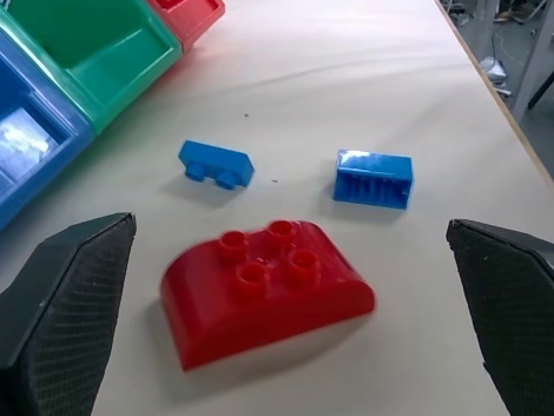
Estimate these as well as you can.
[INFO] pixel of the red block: <263, 285>
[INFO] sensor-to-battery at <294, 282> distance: Battery not found.
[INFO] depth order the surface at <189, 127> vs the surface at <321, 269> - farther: The surface at <189, 127>.
